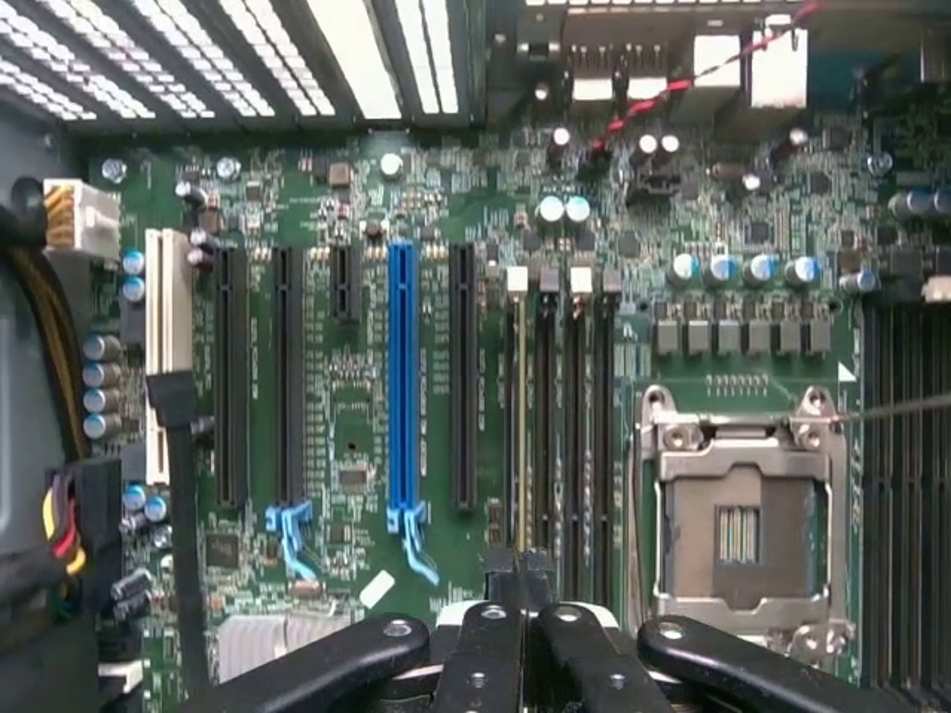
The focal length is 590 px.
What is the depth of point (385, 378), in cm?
20.9
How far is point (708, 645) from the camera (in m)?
0.10
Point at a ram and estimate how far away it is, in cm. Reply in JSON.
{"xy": [516, 416], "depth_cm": 20.6}
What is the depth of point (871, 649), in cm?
20.3
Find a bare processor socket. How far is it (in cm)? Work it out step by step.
Pixel: (736, 522)
Edge pixels: (656, 526), (847, 521)
Size in pixels = √((847 - 656)² + (526 - 521)²) = 191 px
True size ≈ 6.7 cm
Depth = focal length · true size / size in pixels = 590 · 6.7 / 191 = 20.7 cm
